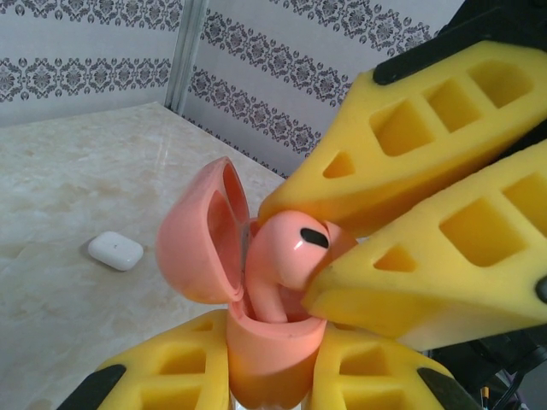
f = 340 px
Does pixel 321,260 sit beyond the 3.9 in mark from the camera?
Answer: no
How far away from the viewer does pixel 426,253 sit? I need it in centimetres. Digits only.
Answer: 5.5
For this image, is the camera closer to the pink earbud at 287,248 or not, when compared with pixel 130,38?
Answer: yes
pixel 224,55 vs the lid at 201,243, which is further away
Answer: pixel 224,55
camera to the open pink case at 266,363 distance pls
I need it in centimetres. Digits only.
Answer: 6.5
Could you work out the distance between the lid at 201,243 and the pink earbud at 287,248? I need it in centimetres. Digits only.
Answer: 1.5
